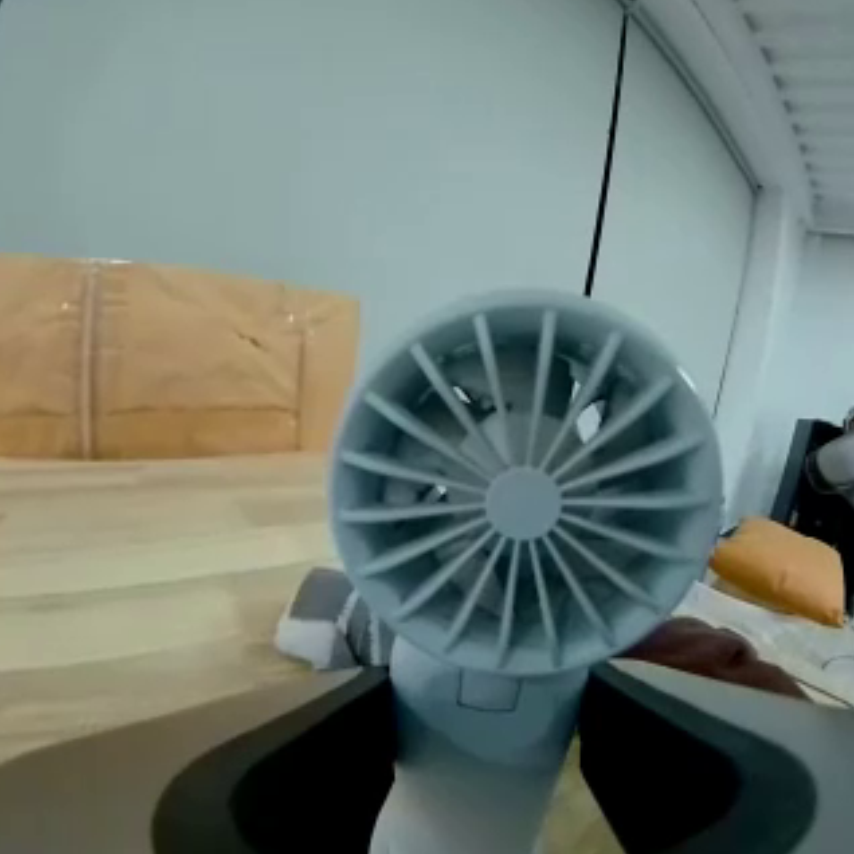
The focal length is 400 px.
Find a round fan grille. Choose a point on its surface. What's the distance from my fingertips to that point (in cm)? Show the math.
Where the fingertips would meet: at (506, 656), depth ≈ 11.0 cm
Round fan grille: at (522, 492), depth ≈ 6.7 cm
Ahead = object depth − fingertip depth = 6.7 − 11.0 = -4.3 cm
Right of the fingertips ≈ -0.1 cm
Down from the fingertips ≈ -5.0 cm
Straight-line distance = √(ahead² + right² + down²) = √((-4.3)² + (-0.1)² + (-5.0)²) = 6.6 cm
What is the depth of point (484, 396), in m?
0.071
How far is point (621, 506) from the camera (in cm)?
6.7
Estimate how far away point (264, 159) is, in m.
0.652
